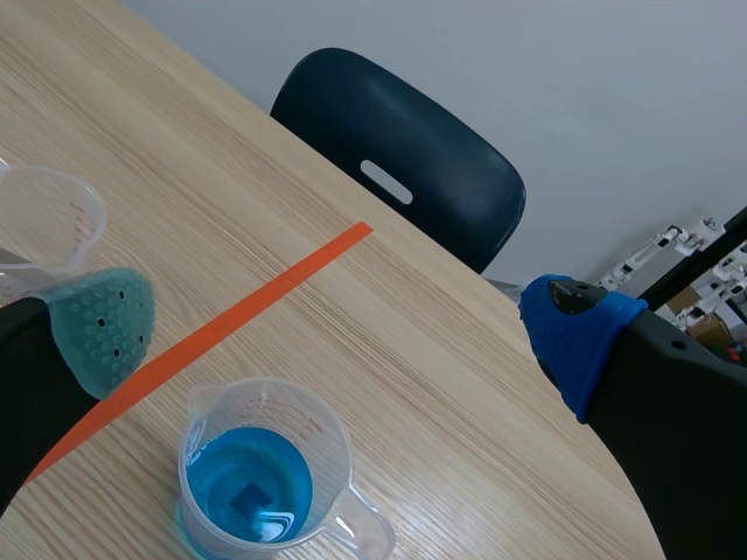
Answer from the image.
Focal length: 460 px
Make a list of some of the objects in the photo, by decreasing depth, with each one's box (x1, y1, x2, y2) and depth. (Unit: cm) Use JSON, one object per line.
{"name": "dark blue chair", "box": [271, 48, 525, 272], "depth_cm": 72.7}
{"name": "clear plastic measuring cup", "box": [0, 160, 106, 307], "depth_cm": 37.9}
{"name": "orange tape strip", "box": [26, 223, 372, 482], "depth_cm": 33.0}
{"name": "clear plastic measuring cup", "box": [179, 378, 395, 560], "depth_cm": 32.6}

